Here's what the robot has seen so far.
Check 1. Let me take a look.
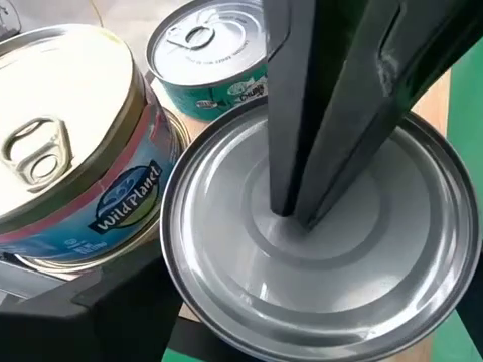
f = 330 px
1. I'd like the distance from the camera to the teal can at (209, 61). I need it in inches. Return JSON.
{"value_in": 7.3}
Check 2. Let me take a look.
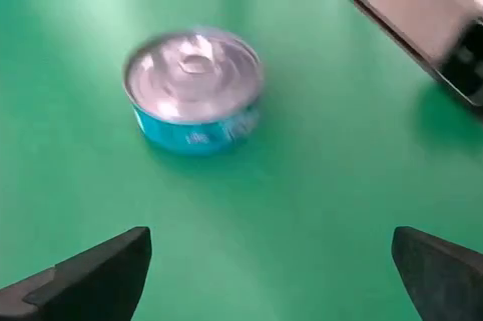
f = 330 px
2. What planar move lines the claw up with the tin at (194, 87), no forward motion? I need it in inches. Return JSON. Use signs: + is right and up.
{"right_in": -1.6, "up_in": 1.7}
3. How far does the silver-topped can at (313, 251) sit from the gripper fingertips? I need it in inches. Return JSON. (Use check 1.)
{"value_in": 1.2}
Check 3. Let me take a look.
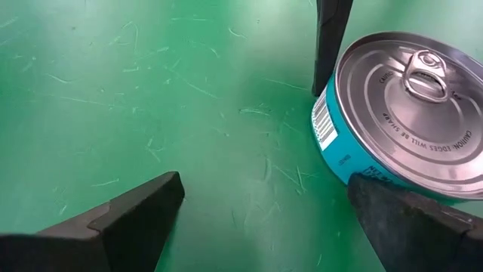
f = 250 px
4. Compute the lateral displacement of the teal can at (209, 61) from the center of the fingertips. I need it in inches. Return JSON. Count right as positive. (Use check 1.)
{"right_in": -2.2}
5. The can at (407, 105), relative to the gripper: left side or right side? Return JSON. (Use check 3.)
{"value": "right"}
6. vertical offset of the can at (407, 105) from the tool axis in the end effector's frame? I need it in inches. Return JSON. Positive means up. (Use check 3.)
{"up_in": 1.3}
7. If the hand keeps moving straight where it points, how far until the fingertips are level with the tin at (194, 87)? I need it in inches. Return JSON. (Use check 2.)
{"value_in": 4.2}
